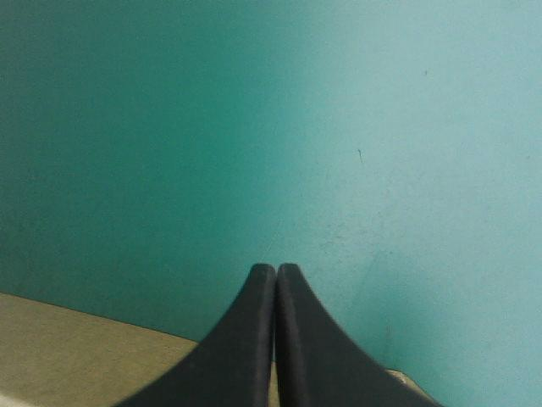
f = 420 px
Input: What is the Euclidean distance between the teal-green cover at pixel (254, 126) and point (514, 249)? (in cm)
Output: 23.5 centimeters
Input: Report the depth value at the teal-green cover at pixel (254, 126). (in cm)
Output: 39.5 centimeters
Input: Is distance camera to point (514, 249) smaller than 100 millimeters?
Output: no
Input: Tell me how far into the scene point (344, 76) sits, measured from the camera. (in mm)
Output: 382 millimeters
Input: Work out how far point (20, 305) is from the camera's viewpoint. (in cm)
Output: 39.3 centimeters
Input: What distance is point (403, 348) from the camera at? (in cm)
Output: 31.5 centimeters
